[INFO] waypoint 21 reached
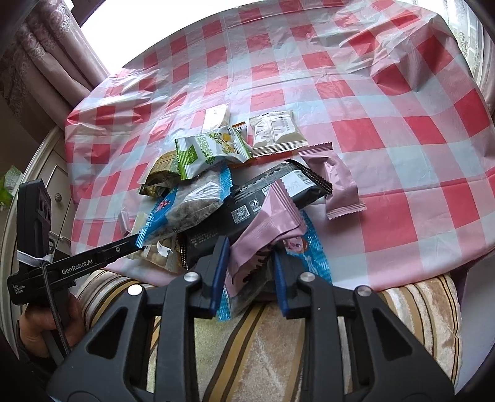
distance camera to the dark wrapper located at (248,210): 14.7cm
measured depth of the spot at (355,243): 14.1cm
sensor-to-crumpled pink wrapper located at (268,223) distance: 10.8cm
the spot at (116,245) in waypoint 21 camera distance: 13.6cm
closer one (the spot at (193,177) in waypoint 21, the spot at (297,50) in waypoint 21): The spot at (193,177) in waypoint 21
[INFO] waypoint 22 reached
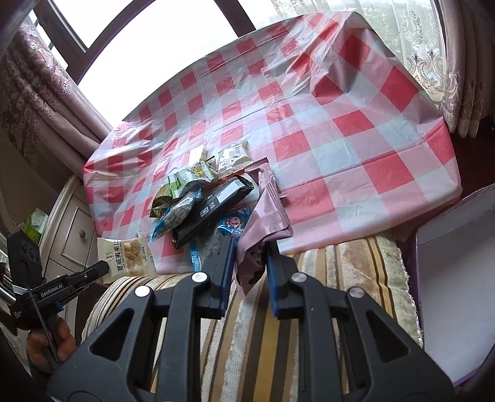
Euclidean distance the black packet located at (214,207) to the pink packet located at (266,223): 14.1cm
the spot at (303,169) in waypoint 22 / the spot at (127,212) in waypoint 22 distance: 47.6cm
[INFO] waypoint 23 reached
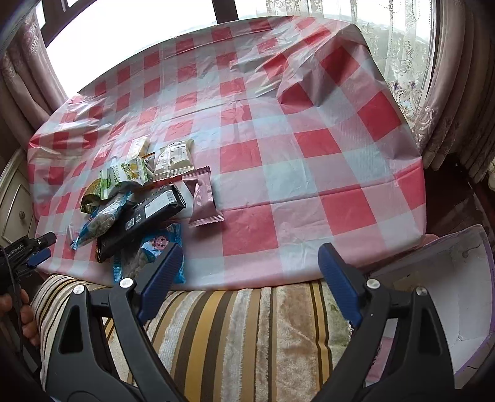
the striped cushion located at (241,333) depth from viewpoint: 10.3cm
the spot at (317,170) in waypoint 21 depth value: 17.7cm
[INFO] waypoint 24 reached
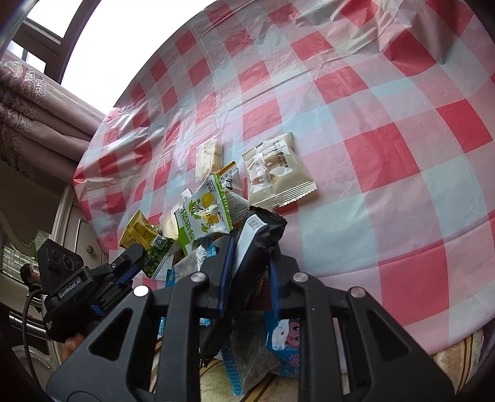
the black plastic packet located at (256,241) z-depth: 9.2cm
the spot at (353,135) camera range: 15.3cm
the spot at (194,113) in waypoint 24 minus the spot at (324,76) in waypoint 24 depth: 16.1cm
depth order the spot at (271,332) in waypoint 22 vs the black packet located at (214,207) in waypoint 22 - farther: The black packet located at (214,207) in waypoint 22
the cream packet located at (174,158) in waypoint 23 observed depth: 26.5cm
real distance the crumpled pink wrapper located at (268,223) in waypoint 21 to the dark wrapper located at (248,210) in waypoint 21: 4.1cm
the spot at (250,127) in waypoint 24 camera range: 24.2cm
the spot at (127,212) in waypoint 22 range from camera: 45.5cm
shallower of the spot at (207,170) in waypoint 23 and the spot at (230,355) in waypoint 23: The spot at (230,355) in waypoint 23
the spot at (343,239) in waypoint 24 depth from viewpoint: 12.9cm
